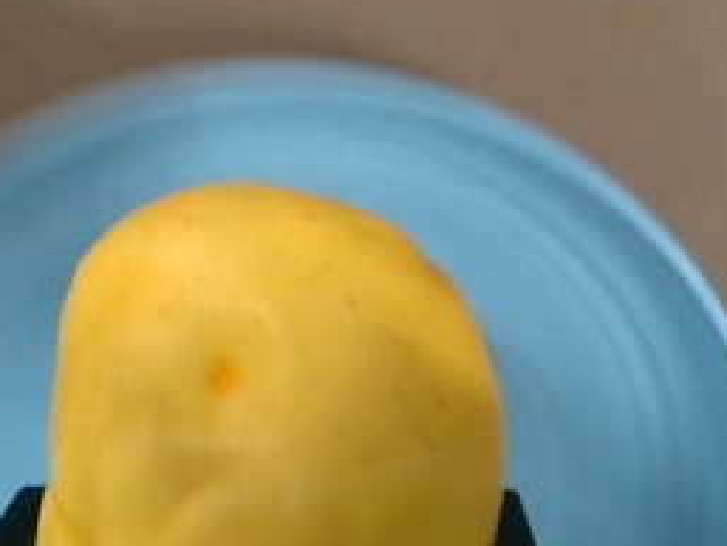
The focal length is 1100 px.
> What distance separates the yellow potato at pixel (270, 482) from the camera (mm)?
approx. 124 mm
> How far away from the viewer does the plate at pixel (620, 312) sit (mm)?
approx. 227 mm
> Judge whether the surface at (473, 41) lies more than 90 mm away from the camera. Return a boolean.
true
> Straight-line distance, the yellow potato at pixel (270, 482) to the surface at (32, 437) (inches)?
approx. 4.9 in
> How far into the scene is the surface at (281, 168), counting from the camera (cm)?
approx. 21.6 cm
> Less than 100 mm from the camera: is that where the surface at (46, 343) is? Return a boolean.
false
